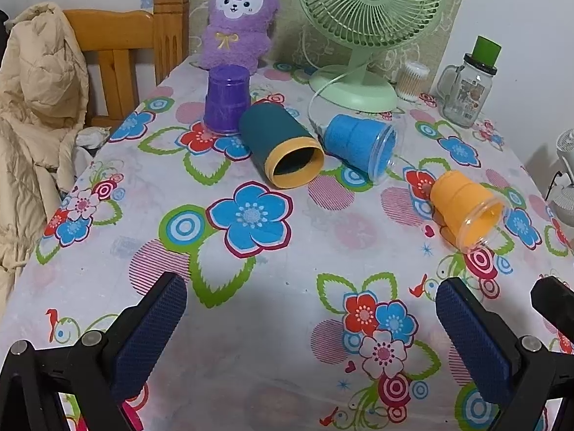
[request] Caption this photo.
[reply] Colourful cups on a flowery tablecloth in front of a robot gripper.
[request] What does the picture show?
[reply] A gripper reaches over a floral tablecloth holding a purple cup, a dark green cylindrical container, blue and orange cups lying on their sides, a glass jar with a green lid, a green fan and a purple plush toy.
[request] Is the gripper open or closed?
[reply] The gripper is open, with its fingers wide apart.
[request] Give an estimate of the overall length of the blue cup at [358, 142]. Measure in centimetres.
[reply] At full length, the blue cup at [358, 142] measures close to 8.8 centimetres.
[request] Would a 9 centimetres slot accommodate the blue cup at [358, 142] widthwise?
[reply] yes
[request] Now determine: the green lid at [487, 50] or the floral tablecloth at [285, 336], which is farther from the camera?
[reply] In terms of distance to the camera, between the green lid at [487, 50] and the floral tablecloth at [285, 336] the larger belongs to the green lid.
